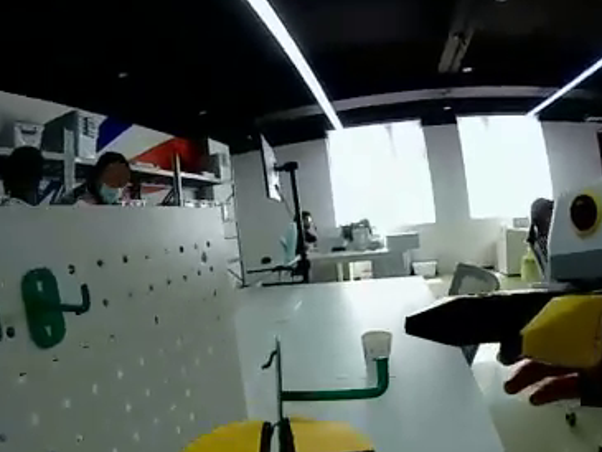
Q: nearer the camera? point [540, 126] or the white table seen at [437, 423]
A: white table seen at [437, 423]
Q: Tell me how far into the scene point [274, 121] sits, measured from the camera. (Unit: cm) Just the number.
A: 555.0
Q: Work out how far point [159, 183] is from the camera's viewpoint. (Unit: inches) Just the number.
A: 143.3
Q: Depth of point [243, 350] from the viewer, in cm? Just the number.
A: 96.4
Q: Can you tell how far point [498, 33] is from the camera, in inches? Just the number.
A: 129.9
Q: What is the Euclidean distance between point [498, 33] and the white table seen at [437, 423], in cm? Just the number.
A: 449.8
